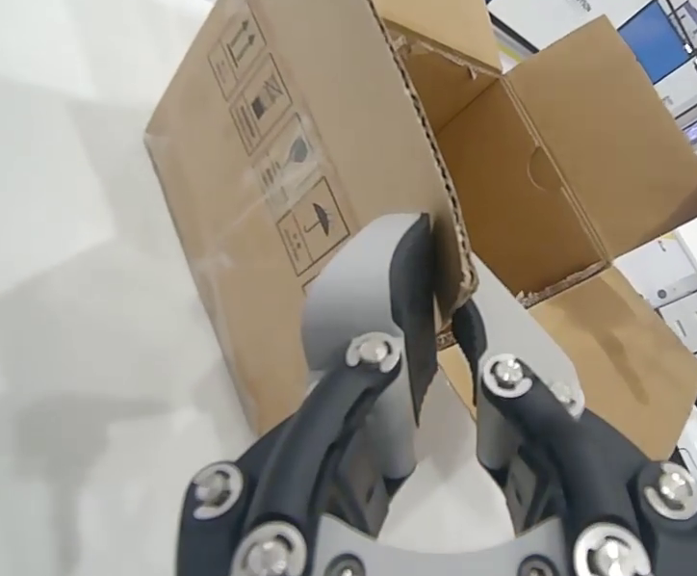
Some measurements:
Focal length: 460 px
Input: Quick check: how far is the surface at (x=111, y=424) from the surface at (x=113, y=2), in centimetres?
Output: 34.3
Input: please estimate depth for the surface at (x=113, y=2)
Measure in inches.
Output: 15.8
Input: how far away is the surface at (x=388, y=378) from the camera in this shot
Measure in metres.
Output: 0.084
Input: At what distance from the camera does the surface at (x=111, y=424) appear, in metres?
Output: 0.281
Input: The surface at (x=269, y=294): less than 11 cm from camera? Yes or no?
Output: no
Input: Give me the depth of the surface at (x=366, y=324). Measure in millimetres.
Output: 94
